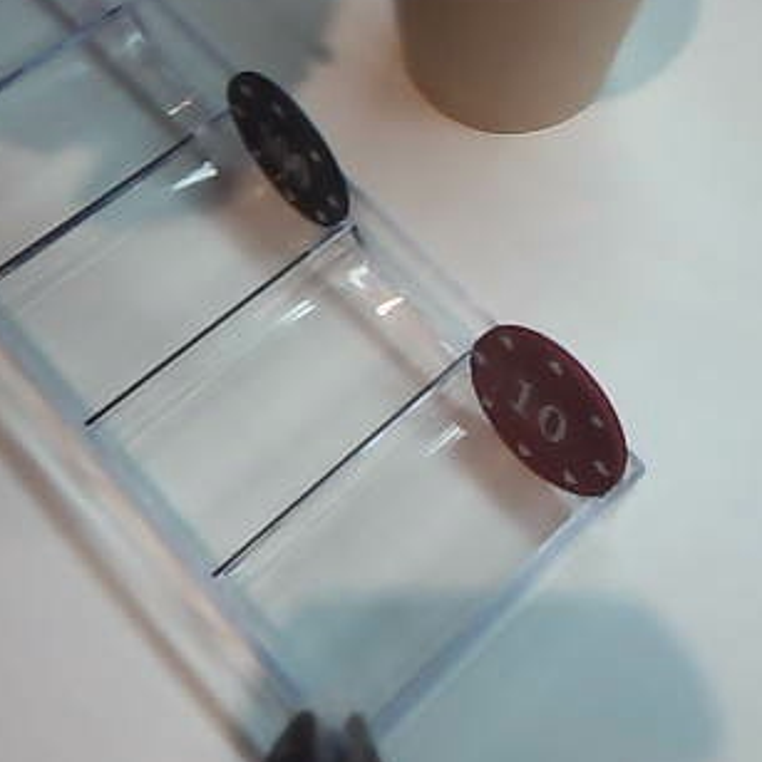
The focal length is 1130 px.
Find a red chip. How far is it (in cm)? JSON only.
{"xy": [549, 410], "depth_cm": 21.4}
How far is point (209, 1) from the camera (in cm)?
28.8
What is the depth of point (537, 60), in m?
0.245
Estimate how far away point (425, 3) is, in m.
0.239
